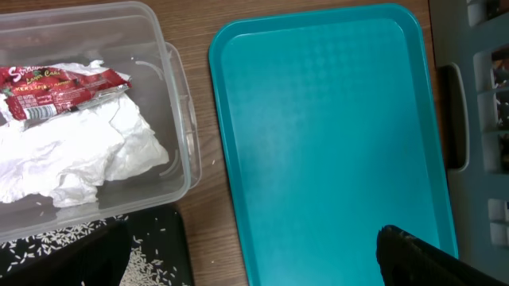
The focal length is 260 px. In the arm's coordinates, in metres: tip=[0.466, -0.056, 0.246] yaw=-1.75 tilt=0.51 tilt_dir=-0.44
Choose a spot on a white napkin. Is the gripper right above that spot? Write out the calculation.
White napkin: pixel (79, 155)
Spot straight below the gripper: (227, 175)
Gap right in the picture ≈ -0.166 m
Gap up in the picture ≈ 0.025 m
Picture right, in the arm's axes = (cos(yaw), sin(yaw)) = (cos(-1.75), sin(-1.75)) = (-0.178, -0.984)
Picture up, in the arm's axes = (-sin(yaw), cos(yaw)) = (0.984, -0.178)
Move = gap right · picture right + gap up · picture up = -0.166 · (-0.178, -0.984) + 0.025 · (0.984, -0.178) = (0.054, 0.159) m
New position = tip + move = (0.466, -0.056) + (0.054, 0.159) = (0.520, 0.103) m
Length of the move = √(0.054² + 0.159²) = 0.168 m
Lined up (within 0.02 m)? 0.168 ≥ 0.02, so no
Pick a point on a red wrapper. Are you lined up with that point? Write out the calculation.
Red wrapper: pixel (59, 87)
Spot straight below the gripper: (227, 175)
Gap right in the picture ≈ -0.188 m
Gap up in the picture ≈ 0.099 m
Picture right, in the arm's axes = (cos(yaw), sin(yaw)) = (cos(-1.75), sin(-1.75)) = (-0.178, -0.984)
Picture up, in the arm's axes = (-sin(yaw), cos(yaw)) = (0.984, -0.178)
Move = gap right · picture right + gap up · picture up = -0.188 · (-0.178, -0.984) + 0.099 · (0.984, -0.178) = (0.131, 0.167) m
New position = tip + move = (0.466, -0.056) + (0.131, 0.167) = (0.597, 0.111) m
Length of the move = √(0.131² + 0.167²) = 0.212 m
Lined up (within 0.02 m)? 0.212 ≥ 0.02, so no
